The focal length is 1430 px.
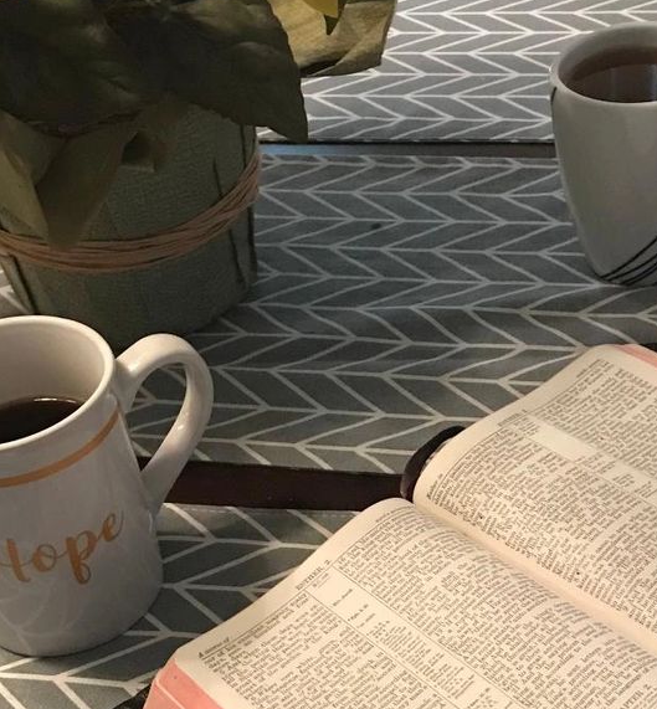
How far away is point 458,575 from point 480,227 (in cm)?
34

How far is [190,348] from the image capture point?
66 cm

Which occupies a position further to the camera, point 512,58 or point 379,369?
point 512,58

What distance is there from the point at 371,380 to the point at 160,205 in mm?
151

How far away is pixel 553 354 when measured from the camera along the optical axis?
795mm

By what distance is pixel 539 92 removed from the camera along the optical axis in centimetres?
103

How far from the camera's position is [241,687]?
0.59 metres

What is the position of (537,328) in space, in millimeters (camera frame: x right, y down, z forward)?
(120, -15, 816)

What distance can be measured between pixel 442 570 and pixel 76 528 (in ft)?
0.53

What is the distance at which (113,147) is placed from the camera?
0.66 m

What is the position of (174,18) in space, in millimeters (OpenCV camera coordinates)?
(-69, -151, 646)

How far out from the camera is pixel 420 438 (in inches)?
29.6

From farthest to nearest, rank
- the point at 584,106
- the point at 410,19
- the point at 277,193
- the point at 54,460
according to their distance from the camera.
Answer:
1. the point at 410,19
2. the point at 277,193
3. the point at 584,106
4. the point at 54,460

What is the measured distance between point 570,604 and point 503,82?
0.53 m

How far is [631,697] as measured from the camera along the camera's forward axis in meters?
0.56

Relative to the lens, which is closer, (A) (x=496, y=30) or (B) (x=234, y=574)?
(B) (x=234, y=574)

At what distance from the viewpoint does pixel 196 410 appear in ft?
2.25

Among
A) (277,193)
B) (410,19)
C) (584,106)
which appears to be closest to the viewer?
(584,106)

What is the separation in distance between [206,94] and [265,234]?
0.95 ft

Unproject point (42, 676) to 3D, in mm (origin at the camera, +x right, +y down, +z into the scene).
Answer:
(-129, 146, 649)

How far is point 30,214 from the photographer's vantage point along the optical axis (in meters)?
0.64

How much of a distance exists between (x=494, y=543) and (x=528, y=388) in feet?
0.45
